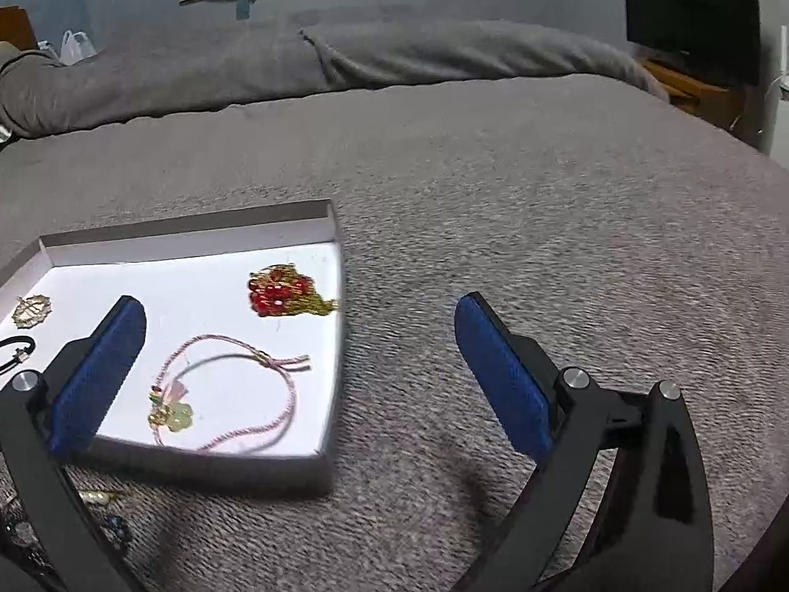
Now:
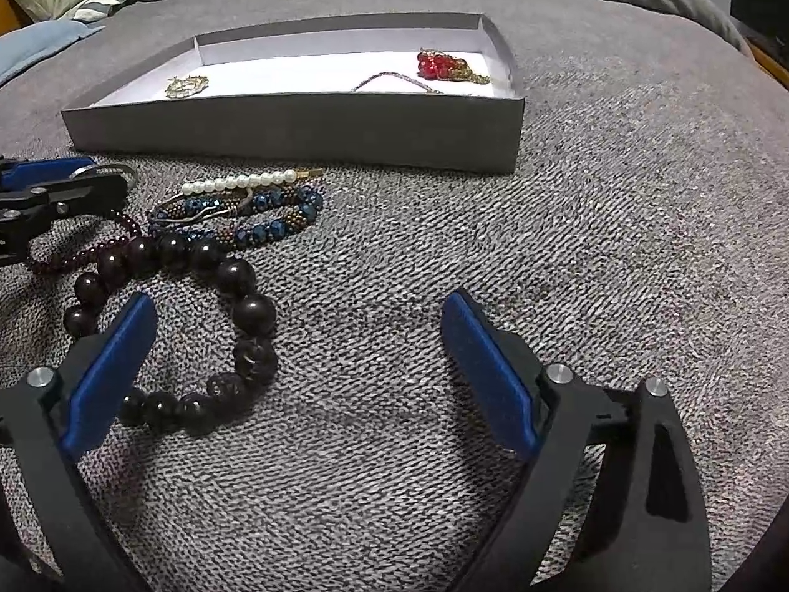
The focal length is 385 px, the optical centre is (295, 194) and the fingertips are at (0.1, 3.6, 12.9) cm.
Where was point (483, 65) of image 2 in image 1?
[334, 268]
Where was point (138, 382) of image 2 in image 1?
out of view
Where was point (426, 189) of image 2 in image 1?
[229, 523]
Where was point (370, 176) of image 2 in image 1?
[176, 500]
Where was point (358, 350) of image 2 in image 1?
out of view
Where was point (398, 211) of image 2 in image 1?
[198, 553]
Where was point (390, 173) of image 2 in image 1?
[196, 496]
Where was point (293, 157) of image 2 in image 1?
[107, 470]
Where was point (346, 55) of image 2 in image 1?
[194, 260]
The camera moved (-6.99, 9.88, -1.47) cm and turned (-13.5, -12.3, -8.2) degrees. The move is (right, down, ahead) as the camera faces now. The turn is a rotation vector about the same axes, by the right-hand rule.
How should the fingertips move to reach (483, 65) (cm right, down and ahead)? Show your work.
Match in image 1: (334, 268)
Lens distortion: too large to triangulate
Depth by eye ≈ 26.4 cm
Right of the camera ≈ 14.8 cm
Down from the camera ≈ -10.2 cm
Offset = (right, down, depth) - fingertips = (14.8, -10.2, 26.4) - (0.1, 3.6, 12.9) = (14.7, -13.8, 13.5) cm
Between the fingers? no
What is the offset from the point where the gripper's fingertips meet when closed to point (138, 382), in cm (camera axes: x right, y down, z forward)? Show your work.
Match in image 1: out of view, so can't triangulate
Depth by eye ≈ 12.0 cm
Right of the camera ≈ -5.7 cm
Down from the camera ≈ 6.9 cm
Offset = (right, down, depth) - fingertips = (-5.7, 6.9, 12.0) - (0.1, 3.6, 12.9) = (-5.8, 3.3, -0.9) cm
Between the fingers? no
